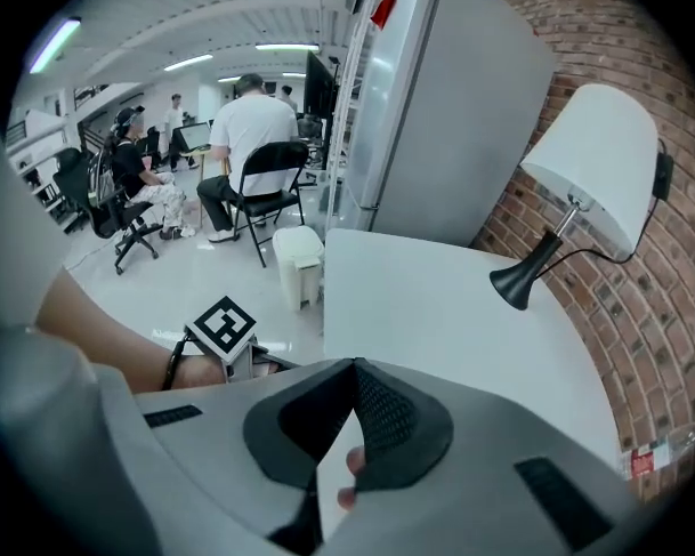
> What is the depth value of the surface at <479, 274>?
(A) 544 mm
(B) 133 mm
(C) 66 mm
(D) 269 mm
D
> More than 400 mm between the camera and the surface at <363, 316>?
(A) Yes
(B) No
B
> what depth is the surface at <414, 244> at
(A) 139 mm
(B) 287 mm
B
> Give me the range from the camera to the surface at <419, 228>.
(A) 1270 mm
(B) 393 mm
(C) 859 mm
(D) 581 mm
D
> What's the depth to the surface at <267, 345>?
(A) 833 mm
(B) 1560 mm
A
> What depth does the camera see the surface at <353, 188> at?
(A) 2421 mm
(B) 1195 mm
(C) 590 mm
C
